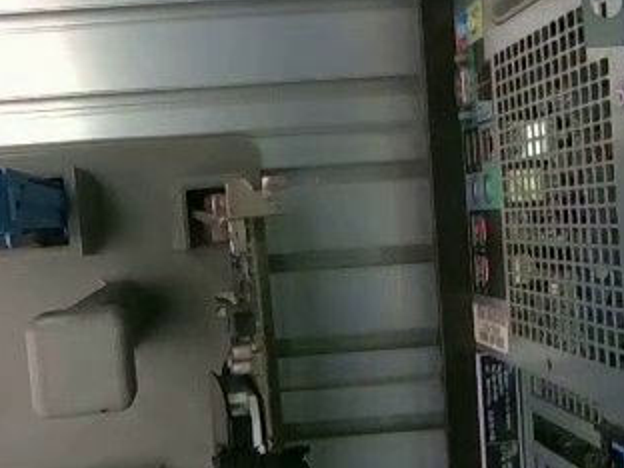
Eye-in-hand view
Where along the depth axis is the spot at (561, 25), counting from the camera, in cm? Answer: Roughly 26.6cm.
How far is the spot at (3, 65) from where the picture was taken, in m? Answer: Roughly 0.350m.
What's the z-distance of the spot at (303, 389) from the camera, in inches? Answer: Roughly 14.7in.
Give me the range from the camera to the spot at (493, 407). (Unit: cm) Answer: Roughly 36.7cm.
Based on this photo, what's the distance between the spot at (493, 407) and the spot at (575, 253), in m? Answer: Roughly 0.122m.
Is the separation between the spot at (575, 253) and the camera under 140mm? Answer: No.
